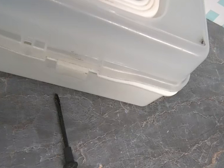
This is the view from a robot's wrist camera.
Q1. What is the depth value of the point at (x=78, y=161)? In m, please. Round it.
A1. Somewhere near 0.24 meters.

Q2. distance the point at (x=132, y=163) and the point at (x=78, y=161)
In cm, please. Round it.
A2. I'd say 7 centimeters.

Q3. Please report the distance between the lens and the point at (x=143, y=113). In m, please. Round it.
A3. The point at (x=143, y=113) sits about 0.30 meters away.

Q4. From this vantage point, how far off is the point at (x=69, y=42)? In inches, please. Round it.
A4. I'd estimate 7 inches.

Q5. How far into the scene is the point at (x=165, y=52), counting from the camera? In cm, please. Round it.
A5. Its depth is about 19 centimeters.

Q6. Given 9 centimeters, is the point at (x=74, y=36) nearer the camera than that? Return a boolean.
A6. false

